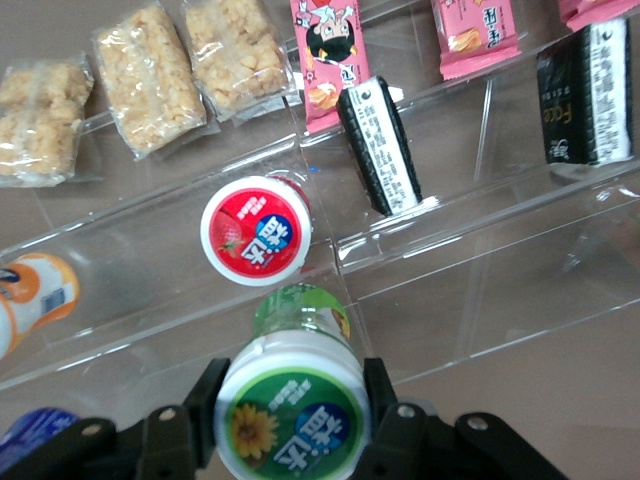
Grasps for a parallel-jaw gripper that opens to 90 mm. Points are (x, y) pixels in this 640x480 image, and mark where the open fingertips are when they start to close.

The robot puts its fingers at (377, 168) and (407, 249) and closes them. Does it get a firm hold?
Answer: No

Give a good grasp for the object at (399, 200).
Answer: [[337, 170], [416, 137]]

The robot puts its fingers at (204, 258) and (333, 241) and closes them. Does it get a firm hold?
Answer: Yes

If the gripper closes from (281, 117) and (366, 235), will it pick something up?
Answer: No

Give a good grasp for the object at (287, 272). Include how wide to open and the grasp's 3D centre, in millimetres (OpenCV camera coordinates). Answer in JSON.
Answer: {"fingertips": [[219, 173], [314, 280]], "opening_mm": 80, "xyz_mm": [-32, -7, 217]}

